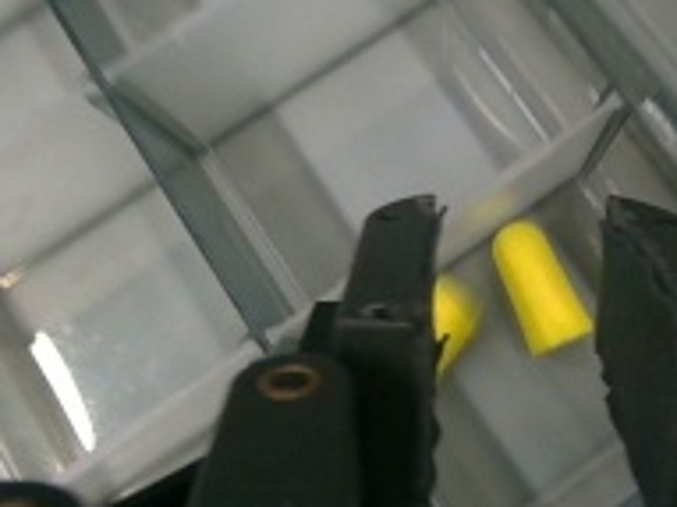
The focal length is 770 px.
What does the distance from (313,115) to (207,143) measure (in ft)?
0.072

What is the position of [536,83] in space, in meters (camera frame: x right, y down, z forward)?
(0.040, -0.035, 0.151)

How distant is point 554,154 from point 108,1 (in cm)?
10.7

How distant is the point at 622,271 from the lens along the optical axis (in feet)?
0.295

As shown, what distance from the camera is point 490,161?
0.152 m

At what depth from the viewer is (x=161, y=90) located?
0.132m

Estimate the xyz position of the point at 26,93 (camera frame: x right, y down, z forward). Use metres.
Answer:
(-0.065, -0.034, 0.170)

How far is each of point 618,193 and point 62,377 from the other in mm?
114

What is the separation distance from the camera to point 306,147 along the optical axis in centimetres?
15.8

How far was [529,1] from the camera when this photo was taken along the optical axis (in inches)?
6.00

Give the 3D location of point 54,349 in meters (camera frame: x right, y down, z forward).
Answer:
(-0.055, 0.018, 0.161)

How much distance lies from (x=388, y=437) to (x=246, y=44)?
0.082 metres

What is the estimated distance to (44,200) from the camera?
0.474 ft

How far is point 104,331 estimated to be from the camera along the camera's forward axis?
0.159 metres

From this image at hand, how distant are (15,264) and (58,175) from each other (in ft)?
0.099

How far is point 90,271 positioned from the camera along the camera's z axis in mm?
161

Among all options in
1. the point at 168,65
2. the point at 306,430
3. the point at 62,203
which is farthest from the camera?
the point at 62,203

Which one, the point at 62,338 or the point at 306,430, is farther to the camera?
the point at 62,338

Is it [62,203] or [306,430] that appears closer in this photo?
[306,430]

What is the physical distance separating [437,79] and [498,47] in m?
0.014

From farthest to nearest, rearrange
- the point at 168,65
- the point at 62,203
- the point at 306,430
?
the point at 62,203 → the point at 168,65 → the point at 306,430

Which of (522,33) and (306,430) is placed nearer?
(306,430)

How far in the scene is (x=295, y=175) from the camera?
0.158 metres
